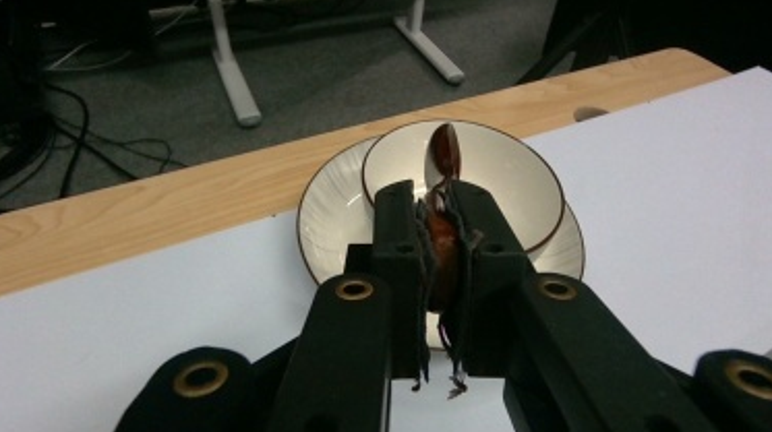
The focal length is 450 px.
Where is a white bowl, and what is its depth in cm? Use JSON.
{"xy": [503, 168], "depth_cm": 28.5}
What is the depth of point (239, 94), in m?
1.41
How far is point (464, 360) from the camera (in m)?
0.09
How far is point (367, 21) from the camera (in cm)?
190.3
